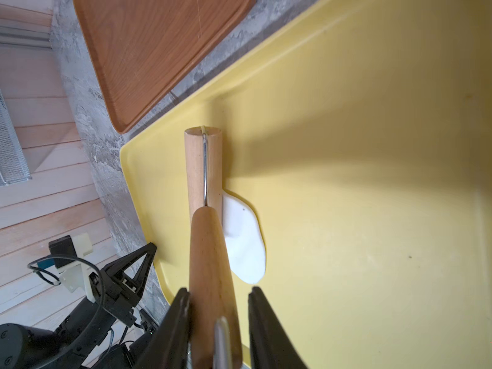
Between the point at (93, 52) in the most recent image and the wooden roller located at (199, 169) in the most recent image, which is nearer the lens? The wooden roller located at (199, 169) in the most recent image is nearer.
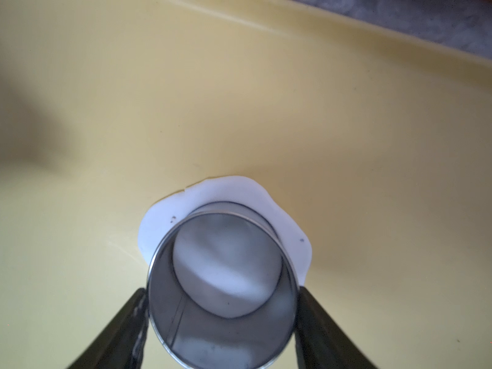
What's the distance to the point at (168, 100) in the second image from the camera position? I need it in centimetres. About 11.2 cm from the camera.
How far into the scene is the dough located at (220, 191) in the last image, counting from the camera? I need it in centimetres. Looks like 11.9 cm.
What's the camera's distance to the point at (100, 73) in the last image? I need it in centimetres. 10.8 cm or so.
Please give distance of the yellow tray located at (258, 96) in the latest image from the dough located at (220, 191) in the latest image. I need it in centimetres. 5.4 cm or so.
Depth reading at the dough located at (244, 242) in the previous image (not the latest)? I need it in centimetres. Roughly 19.7 cm from the viewpoint.
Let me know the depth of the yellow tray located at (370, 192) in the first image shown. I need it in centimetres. Looks like 12.1 cm.
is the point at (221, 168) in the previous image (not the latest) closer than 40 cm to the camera Yes.
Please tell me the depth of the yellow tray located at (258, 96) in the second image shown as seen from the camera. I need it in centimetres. Roughly 11.4 cm.
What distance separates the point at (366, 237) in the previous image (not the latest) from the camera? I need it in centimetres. Its depth is about 13.0 cm.
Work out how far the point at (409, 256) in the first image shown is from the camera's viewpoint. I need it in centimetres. Its depth is about 11.9 cm.
